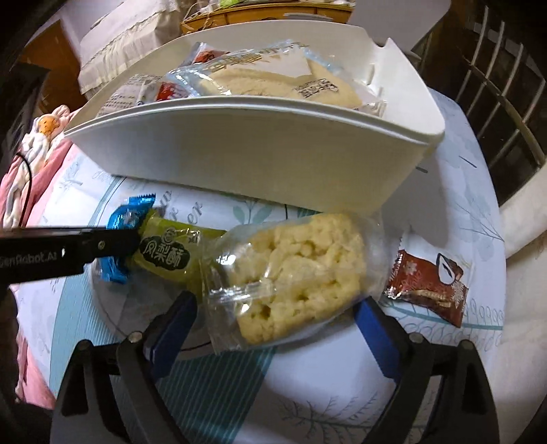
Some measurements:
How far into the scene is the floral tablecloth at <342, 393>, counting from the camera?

9.1 cm

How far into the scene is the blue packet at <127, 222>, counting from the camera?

13.1 cm

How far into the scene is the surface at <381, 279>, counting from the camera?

9.9 cm

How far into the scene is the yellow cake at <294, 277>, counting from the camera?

9.7 cm

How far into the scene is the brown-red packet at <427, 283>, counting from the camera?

9.6 cm

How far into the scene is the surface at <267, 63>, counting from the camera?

13.0 cm

